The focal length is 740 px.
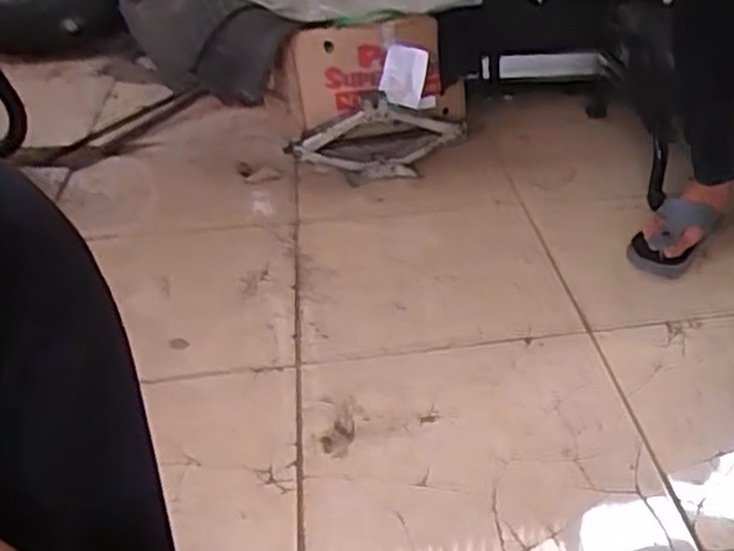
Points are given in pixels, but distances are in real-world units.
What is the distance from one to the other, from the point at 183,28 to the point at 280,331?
0.615 m

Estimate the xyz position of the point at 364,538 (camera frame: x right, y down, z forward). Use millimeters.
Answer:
(-3, 275, 764)

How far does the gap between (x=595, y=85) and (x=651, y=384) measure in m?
0.896

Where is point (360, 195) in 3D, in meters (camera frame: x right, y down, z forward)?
(0.000, -0.138, 1.426)

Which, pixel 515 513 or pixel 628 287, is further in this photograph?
pixel 628 287

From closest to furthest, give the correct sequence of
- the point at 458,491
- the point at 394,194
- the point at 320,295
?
the point at 458,491 → the point at 320,295 → the point at 394,194

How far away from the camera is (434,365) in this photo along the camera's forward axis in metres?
0.987

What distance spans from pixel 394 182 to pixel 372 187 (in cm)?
4.4

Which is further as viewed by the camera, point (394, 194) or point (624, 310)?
point (394, 194)

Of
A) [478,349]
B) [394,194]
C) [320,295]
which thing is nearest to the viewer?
[478,349]

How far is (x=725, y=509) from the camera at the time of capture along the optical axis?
0.724 m

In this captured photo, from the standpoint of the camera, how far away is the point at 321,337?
3.434 feet

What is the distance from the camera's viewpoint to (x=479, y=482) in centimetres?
79.7

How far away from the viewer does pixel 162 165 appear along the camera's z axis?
1.527 metres

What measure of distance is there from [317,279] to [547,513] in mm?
556

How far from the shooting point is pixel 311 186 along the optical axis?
4.726 feet

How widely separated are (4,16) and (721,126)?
1.480m

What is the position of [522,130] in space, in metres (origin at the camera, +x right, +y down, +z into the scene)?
(0.342, -0.309, 1.630)

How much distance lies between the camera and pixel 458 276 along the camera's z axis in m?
1.228

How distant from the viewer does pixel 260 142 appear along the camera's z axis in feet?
5.135

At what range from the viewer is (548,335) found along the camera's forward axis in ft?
3.362

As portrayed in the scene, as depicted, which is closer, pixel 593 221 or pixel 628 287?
pixel 628 287

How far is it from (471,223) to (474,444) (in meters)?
0.573
